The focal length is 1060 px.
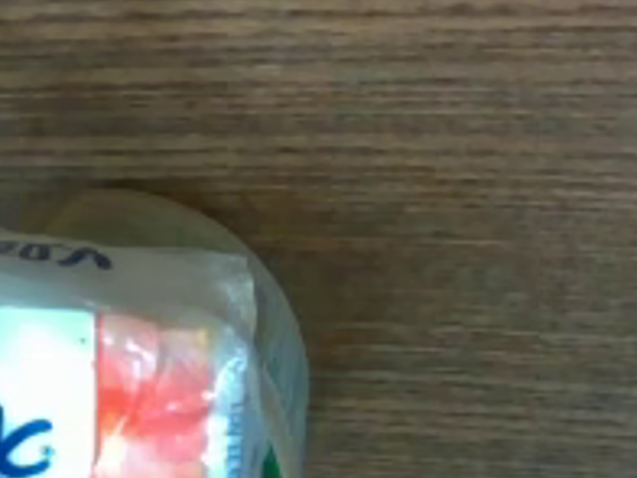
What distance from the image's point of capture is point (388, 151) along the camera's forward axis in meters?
0.177

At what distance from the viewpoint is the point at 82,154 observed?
0.178 m

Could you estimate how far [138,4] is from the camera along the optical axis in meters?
0.173

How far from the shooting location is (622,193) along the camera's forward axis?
177 mm

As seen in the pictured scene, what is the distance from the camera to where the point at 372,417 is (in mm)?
185

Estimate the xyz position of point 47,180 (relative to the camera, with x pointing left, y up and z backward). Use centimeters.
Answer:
(4.7, 1.0, -17.9)

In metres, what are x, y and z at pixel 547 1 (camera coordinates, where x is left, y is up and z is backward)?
(-0.033, 0.035, -0.172)

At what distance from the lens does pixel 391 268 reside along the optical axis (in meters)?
0.180

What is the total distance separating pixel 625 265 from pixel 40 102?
0.322 feet

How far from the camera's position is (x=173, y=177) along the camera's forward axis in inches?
7.03

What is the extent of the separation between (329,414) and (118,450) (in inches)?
4.33

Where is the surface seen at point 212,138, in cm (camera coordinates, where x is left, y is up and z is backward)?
(1.8, 1.6, -17.7)

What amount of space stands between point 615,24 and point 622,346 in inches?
1.97

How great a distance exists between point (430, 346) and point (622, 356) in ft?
0.099

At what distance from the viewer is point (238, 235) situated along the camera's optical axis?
0.180m

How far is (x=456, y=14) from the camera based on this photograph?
173mm
